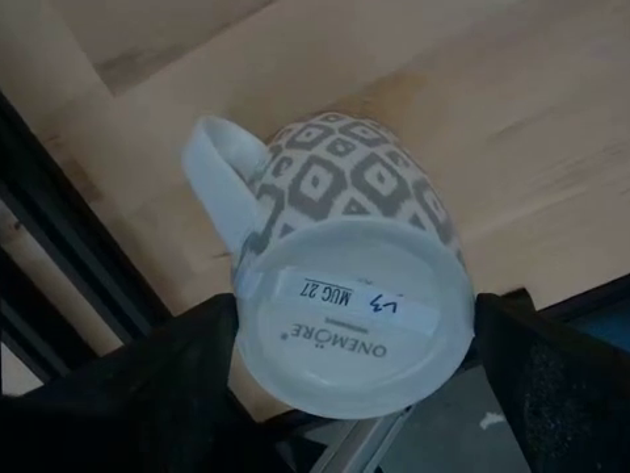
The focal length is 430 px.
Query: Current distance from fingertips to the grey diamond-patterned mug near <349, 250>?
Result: 1.9 centimetres.
